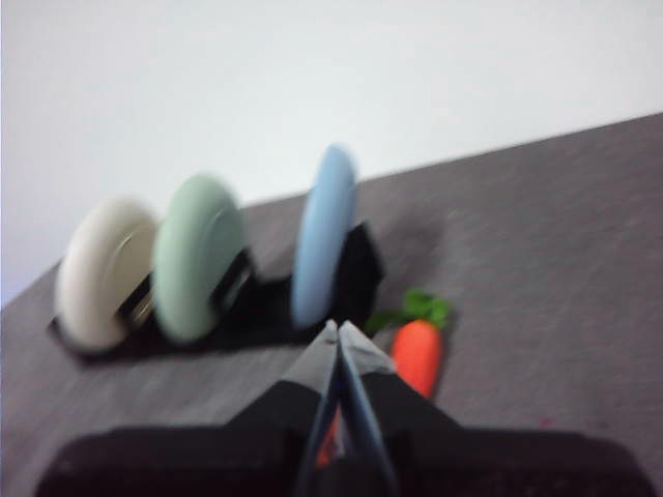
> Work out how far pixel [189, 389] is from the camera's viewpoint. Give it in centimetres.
50.6
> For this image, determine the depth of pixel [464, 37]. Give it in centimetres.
68.6
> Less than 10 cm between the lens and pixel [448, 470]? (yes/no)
Yes
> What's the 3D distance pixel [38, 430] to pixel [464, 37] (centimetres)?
75.1
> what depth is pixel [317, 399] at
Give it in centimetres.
8.9
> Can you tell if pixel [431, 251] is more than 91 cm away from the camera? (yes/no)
No
